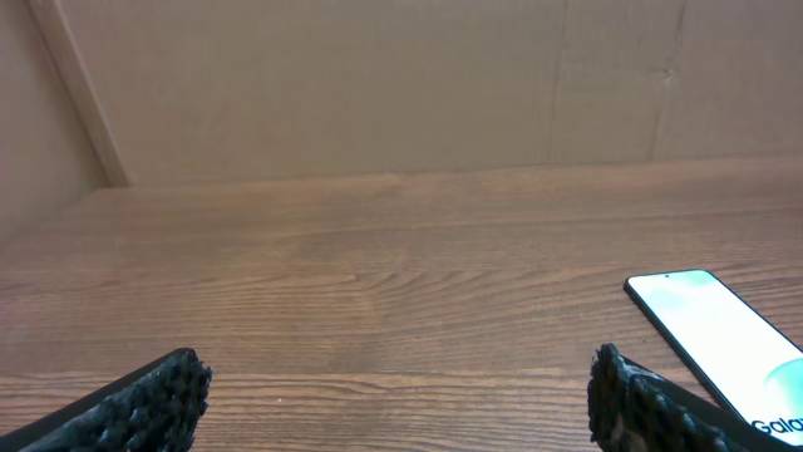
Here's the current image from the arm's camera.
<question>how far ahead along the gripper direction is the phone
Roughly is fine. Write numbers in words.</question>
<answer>fourteen centimetres</answer>
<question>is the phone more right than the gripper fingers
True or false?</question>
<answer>true</answer>
